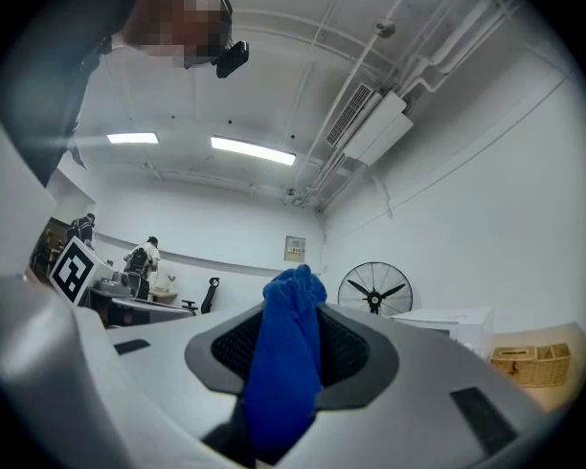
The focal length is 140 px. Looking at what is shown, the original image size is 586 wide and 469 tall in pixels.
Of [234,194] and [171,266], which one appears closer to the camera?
[171,266]

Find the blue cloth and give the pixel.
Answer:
(287,369)

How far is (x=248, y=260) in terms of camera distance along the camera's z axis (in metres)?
2.720

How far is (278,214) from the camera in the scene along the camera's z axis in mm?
3205

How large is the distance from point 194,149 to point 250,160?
44.27 inches

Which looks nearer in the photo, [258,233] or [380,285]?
[380,285]

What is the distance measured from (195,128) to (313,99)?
1.976 m

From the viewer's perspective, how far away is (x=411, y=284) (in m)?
1.264

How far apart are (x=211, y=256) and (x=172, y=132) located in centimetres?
245.6

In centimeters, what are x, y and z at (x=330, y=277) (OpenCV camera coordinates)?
(75.9, 85.8, 279.8)

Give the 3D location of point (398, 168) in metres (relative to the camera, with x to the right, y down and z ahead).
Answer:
(1.441, -0.887, 1.608)

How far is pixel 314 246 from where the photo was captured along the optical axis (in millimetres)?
3264

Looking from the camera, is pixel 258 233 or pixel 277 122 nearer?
pixel 277 122

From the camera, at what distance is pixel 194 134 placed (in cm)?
194.4

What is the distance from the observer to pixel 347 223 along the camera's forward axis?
103.20 inches

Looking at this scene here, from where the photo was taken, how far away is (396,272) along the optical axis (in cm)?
128.4

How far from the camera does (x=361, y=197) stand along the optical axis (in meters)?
2.313

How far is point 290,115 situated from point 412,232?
7.300 ft
